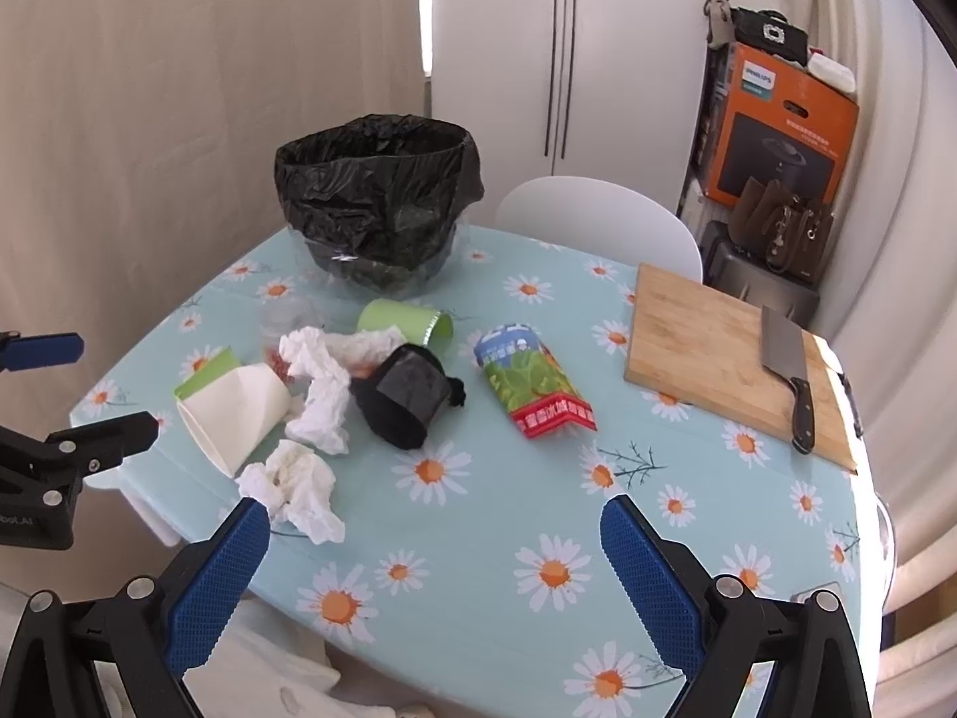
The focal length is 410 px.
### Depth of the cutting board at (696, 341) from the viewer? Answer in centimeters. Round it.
42 cm

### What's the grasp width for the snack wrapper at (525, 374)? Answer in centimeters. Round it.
6 cm

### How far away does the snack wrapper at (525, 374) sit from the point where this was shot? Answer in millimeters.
356 mm

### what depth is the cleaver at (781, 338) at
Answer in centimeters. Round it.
42 cm

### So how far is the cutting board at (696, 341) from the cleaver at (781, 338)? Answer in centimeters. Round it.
17 cm

